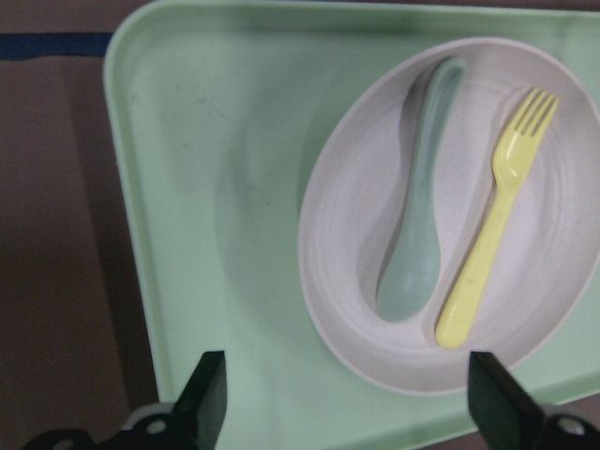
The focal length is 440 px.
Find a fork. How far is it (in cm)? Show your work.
Location: (521, 136)
Endpoints: (441, 345), (541, 89)
Span in pixels = sqrt((541 - 441)^2 + (345 - 89)^2) = 275 px
Real span ≈ 15.9 cm
Distance = focal length * real span / span in pixels = 440 * 15.9 / 275 = 25.4 cm
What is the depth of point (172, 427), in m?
0.10
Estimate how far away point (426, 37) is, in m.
0.22
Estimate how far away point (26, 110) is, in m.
0.18
